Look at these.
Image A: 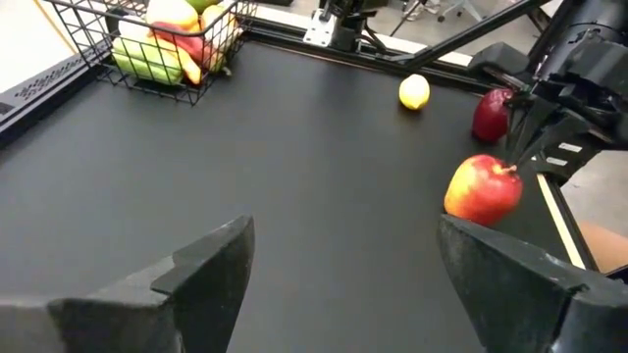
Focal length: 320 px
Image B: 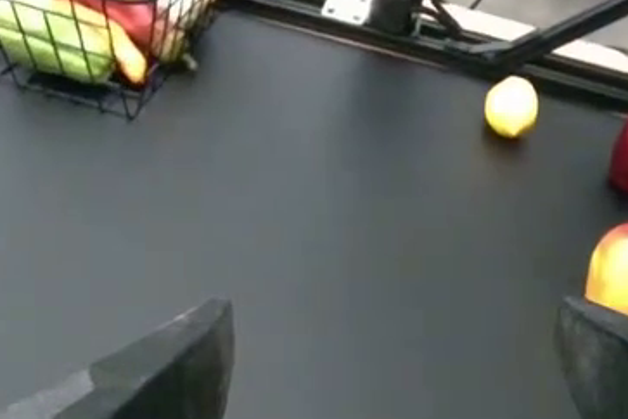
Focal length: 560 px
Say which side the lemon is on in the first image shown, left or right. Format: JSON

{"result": "right"}

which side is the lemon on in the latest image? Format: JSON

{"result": "right"}

